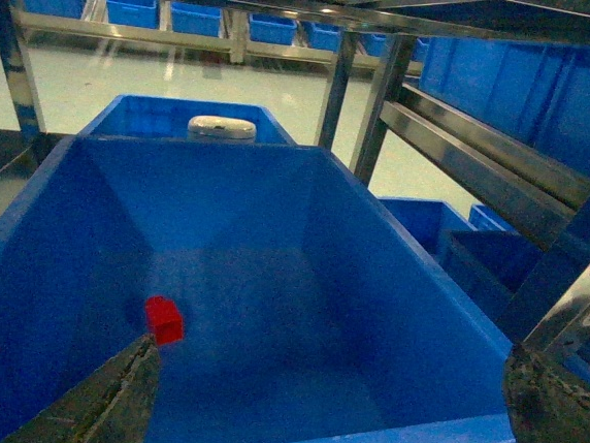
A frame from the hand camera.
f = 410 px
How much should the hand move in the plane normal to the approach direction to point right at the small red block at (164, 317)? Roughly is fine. Left: 16 centimetres and down: 22 centimetres.
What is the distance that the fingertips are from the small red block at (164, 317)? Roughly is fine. 39 centimetres.
